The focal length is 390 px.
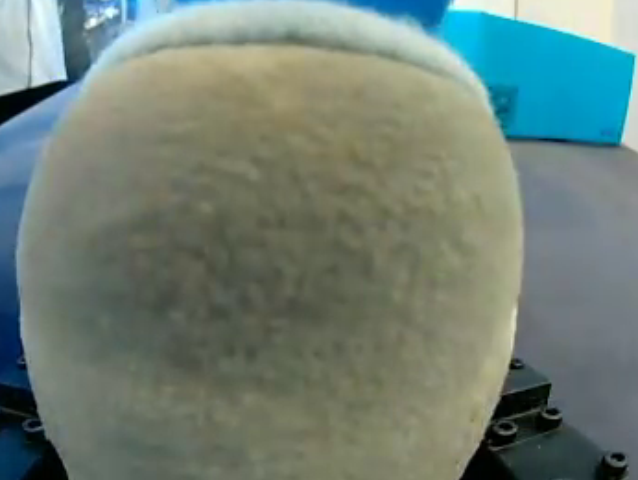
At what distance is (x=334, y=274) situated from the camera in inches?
1.72

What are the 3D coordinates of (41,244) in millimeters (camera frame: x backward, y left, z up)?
(-44, 38, -2)

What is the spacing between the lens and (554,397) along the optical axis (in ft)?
0.423

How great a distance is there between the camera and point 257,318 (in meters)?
0.044

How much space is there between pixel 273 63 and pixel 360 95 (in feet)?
0.035

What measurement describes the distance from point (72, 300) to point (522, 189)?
32.8 cm

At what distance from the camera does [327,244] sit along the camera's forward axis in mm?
43

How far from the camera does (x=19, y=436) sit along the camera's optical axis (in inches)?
2.12

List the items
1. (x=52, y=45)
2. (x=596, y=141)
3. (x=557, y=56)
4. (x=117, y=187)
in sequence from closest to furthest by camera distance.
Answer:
(x=117, y=187)
(x=557, y=56)
(x=596, y=141)
(x=52, y=45)

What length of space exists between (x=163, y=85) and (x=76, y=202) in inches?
0.72

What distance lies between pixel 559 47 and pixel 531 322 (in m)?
0.376

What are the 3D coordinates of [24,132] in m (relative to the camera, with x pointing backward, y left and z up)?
(-0.391, 0.386, 0.136)

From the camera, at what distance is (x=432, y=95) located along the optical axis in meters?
0.045

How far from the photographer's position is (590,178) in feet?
1.079

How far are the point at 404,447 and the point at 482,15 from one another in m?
0.422

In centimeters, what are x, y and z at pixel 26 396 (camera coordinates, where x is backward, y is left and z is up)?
(-6.3, 6.2, -3.7)

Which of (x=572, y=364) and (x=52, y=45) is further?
(x=52, y=45)

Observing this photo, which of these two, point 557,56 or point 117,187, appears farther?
point 557,56

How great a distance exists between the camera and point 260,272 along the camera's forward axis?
4.3 centimetres

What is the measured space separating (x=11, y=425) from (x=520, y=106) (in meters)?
0.494

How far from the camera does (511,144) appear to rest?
393 mm

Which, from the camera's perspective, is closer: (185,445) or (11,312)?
(185,445)

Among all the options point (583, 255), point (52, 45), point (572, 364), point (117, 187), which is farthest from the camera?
point (52, 45)
